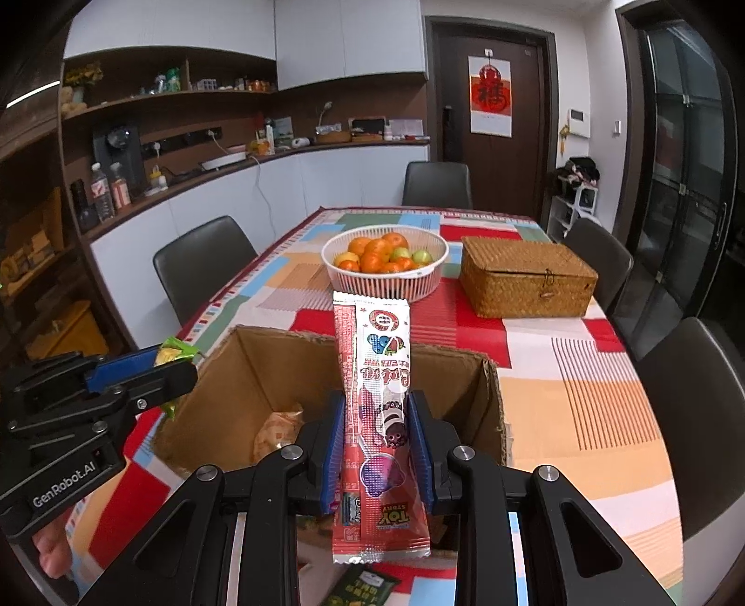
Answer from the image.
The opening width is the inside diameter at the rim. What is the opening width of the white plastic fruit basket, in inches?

9.9

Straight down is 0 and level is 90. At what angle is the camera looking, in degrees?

56

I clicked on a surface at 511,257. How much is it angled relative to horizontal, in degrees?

1

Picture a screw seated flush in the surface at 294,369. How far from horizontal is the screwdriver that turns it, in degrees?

2

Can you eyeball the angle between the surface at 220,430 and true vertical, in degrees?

1

